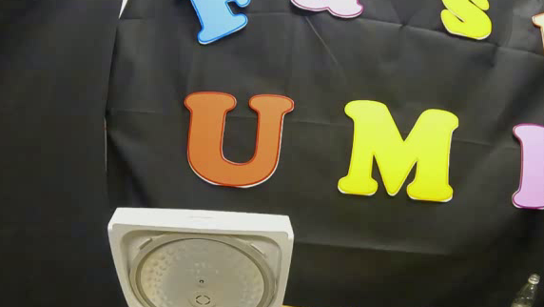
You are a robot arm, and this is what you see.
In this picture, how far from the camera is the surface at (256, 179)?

Roughly 86.5 cm from the viewpoint.

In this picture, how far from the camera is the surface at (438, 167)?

Roughly 77.7 cm from the viewpoint.

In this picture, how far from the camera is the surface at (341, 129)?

Roughly 83.4 cm from the viewpoint.

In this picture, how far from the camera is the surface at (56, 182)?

Roughly 69.5 cm from the viewpoint.

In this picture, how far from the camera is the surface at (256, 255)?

Roughly 36.4 cm from the viewpoint.

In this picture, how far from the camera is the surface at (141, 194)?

Roughly 90.4 cm from the viewpoint.

